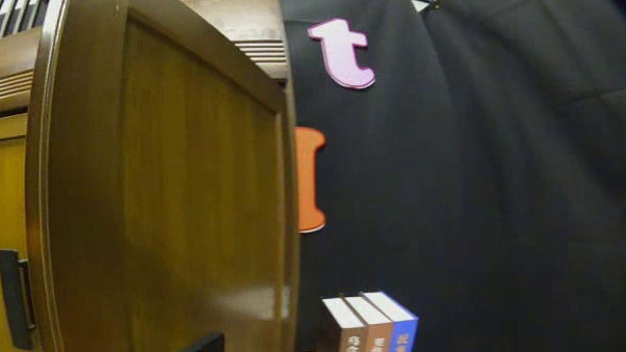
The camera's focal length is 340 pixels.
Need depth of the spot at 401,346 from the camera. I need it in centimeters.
44.9cm, roughly.
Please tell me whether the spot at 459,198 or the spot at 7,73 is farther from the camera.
The spot at 459,198 is more distant.
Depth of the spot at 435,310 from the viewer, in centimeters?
The spot at 435,310 sits about 92.6cm away.
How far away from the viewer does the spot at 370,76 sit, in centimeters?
Approximately 100.7cm.
